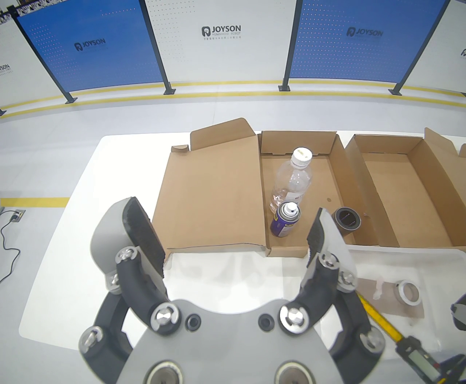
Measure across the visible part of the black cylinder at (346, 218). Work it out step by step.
Real size ≈ 5.1 cm
Edges: (341, 207), (352, 231)
Size in pixels = sqrt((352 - 341)^2 + (231 - 207)^2) = 26 px
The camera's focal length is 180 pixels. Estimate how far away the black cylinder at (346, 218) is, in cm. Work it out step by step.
Distance = focal length * real size / size in pixels = 180 * 5.1 / 26 = 35.3 cm
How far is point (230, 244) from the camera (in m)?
0.32
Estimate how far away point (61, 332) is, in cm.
31.6
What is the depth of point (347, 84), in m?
2.15
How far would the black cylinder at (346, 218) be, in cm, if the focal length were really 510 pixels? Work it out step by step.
Distance = focal length * real size / size in pixels = 510 * 5.1 / 26 = 100.0 cm
